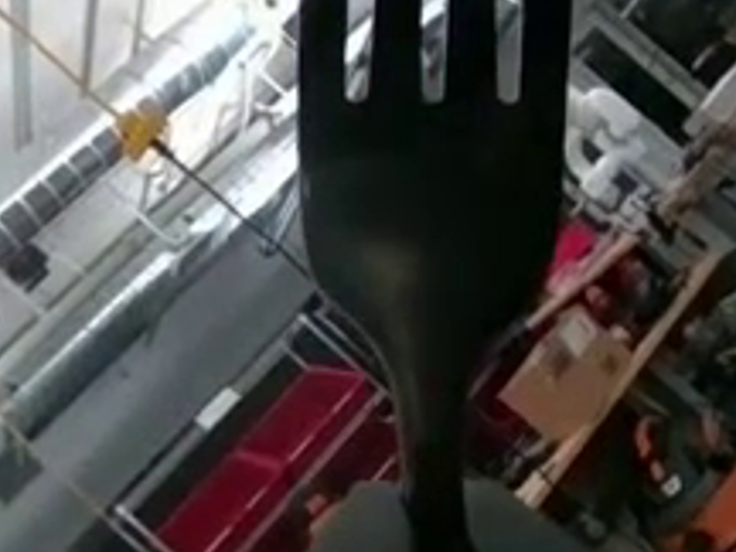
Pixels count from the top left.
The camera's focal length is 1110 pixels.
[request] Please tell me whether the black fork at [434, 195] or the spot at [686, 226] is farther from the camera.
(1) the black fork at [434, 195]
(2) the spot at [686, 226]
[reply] 2
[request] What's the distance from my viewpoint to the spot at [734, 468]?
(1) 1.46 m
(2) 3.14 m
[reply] 2
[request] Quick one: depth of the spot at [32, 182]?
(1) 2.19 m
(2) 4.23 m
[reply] 2
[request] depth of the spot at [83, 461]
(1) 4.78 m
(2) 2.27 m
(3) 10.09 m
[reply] 1
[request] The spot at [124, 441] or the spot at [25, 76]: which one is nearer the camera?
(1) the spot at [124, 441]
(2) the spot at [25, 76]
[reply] 2
